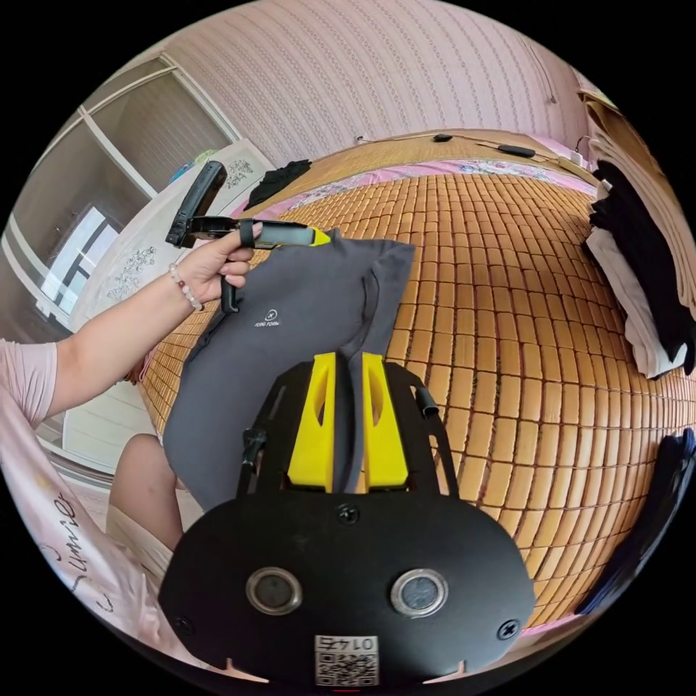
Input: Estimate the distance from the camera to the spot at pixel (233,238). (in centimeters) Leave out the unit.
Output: 18.6
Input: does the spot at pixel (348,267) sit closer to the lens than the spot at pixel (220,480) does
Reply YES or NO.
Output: NO.
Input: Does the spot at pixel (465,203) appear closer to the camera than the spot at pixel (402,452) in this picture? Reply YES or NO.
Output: NO.
